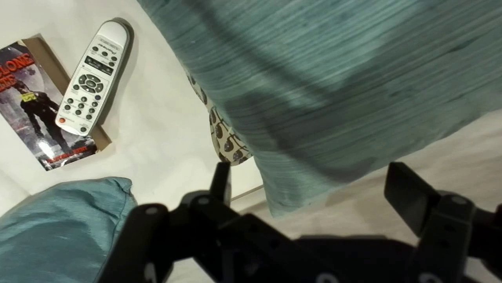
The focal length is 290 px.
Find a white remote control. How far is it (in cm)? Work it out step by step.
Pixel: (94, 78)
Endpoints: (73, 133), (120, 22)
Size in the image = √((120 - 73)² + (133 - 22)²) = 121 px
Actual size ≈ 16.7 cm
Distance from the camera = focal length · actual size / size in the image = 290 · 16.7 / 121 = 40.0 cm
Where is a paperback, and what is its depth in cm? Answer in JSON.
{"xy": [43, 110], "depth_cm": 40.6}
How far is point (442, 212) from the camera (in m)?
0.103
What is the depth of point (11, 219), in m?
0.464
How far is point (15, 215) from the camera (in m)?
0.468
